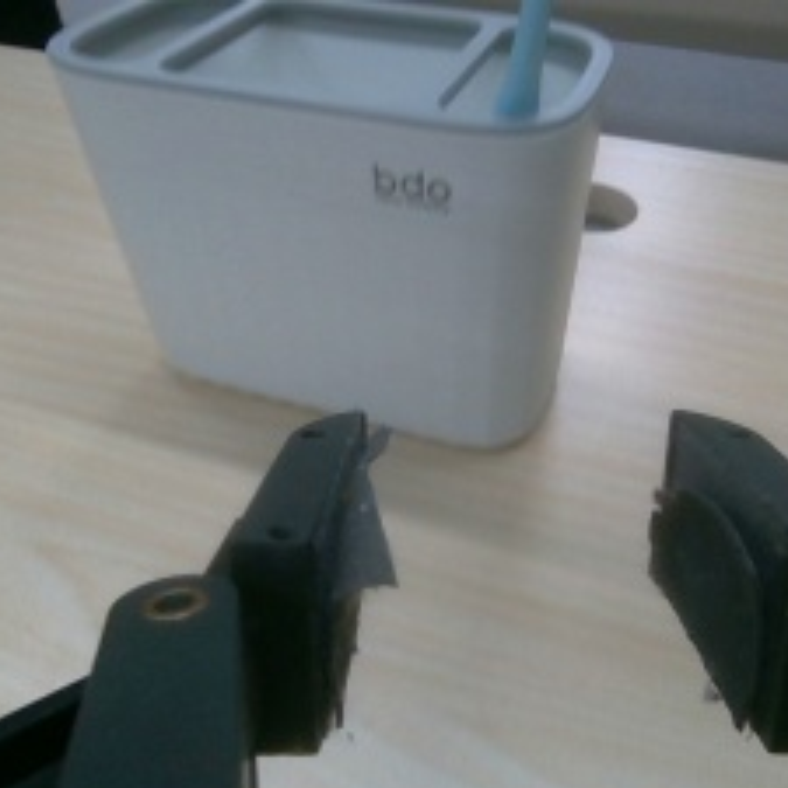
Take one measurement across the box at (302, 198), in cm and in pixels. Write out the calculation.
True size ≈ 13.9 cm
Endpoints: (94, 164), (574, 244)
Apparent size = √((574 - 94)² + (244 - 164)²) = 487 px
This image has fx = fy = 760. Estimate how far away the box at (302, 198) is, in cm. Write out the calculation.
Distance = focal length · true size / apparent size = 760 · 13.9 / 487 = 21.7 cm
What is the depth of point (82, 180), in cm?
39.2
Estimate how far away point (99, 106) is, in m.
0.203
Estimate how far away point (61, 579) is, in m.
0.220
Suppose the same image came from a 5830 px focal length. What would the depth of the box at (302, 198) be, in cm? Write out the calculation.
Distance = focal length · true size / apparent size = 5830 · 13.9 / 487 = 166.4 cm
